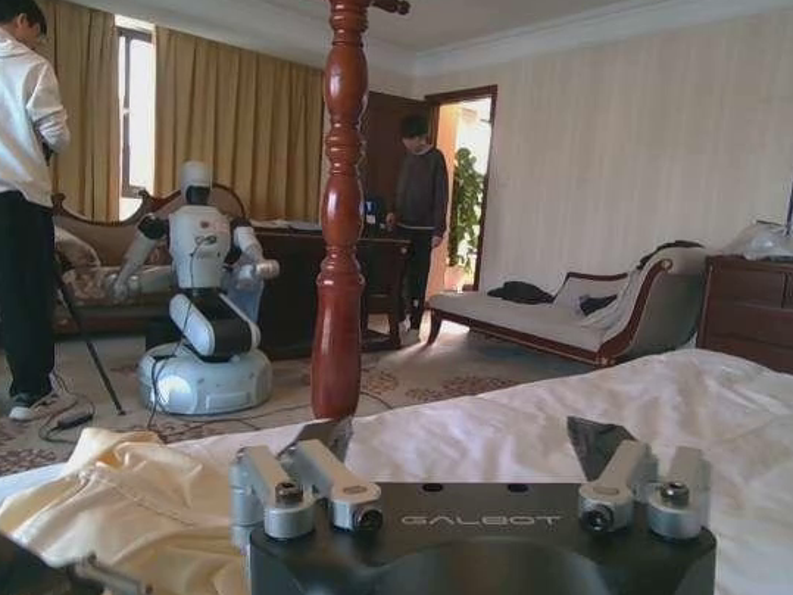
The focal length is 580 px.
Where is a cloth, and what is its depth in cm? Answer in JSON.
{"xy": [19, 112], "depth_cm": 207.0}
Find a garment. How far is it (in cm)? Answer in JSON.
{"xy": [9, 229], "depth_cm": 213.2}
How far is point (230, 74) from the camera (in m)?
5.07
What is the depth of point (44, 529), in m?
0.51
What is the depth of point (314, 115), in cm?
563.4
